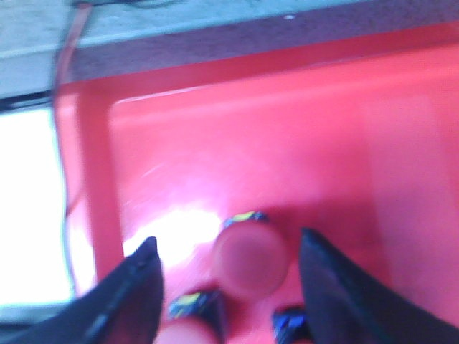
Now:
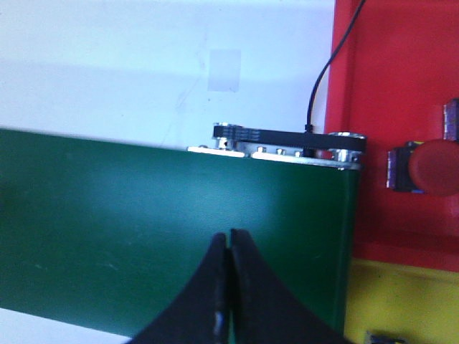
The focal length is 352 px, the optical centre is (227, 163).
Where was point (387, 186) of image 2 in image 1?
out of view
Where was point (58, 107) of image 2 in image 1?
out of view
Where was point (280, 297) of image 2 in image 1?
on the gripper
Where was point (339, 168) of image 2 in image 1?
out of view
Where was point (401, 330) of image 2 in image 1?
out of view
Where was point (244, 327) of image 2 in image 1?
on the gripper
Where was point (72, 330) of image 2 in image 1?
out of view
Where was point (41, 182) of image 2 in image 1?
out of view
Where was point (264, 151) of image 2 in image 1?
out of view
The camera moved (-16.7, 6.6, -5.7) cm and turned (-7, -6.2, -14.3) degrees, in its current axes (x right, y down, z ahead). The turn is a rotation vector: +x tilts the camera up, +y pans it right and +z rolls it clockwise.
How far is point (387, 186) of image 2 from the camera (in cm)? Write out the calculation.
Same point in image 1: out of view, so can't triangulate
Depth ≈ 30.4 cm
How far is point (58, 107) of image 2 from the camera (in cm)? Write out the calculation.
Same point in image 1: out of view, so can't triangulate
Depth ≈ 36.9 cm
